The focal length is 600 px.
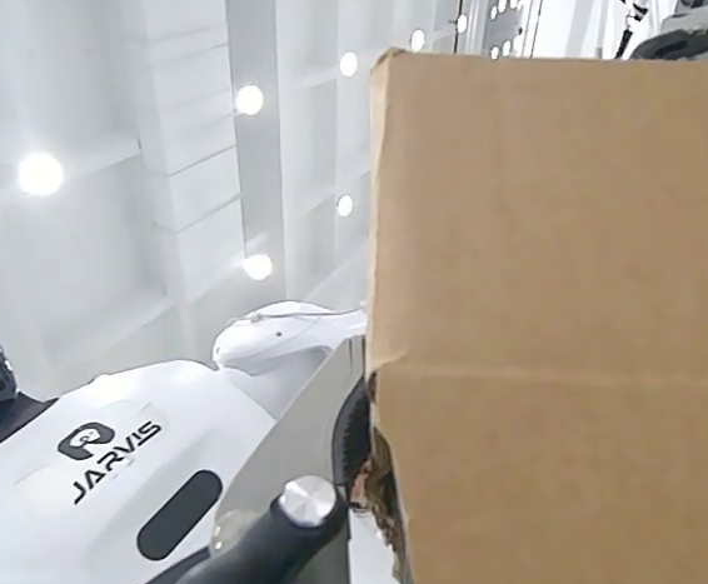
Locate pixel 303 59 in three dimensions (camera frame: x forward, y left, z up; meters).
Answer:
(5.513, 0.461, 2.086)

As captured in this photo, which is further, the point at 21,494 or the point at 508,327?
the point at 21,494

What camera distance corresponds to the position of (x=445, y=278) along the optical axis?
0.079m

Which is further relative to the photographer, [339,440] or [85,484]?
[85,484]

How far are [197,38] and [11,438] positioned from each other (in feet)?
15.991

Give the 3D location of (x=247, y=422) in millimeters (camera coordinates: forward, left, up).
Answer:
(451, 81, -97)

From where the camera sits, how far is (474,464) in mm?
62

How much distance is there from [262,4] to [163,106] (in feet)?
3.848

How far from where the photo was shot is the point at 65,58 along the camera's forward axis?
175.05 inches

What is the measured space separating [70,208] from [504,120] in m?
5.008

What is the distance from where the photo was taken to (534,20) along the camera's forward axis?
6.447 metres

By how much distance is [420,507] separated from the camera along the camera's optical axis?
0.198 feet

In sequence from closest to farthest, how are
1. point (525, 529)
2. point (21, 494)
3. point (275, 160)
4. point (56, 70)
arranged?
point (525, 529), point (21, 494), point (56, 70), point (275, 160)

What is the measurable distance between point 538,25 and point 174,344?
4959mm

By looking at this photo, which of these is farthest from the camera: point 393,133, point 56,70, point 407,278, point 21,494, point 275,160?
point 275,160

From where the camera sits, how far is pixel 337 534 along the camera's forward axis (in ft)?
0.256

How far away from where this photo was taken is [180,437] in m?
0.406

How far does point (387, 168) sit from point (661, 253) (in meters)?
0.044

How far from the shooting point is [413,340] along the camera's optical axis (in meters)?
0.072

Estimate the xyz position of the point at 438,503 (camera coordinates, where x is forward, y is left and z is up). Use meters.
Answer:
(0.060, -0.009, -0.022)

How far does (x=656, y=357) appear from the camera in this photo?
6.9 centimetres

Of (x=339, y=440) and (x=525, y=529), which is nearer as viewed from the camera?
(x=525, y=529)

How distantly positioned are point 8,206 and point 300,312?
438.6cm
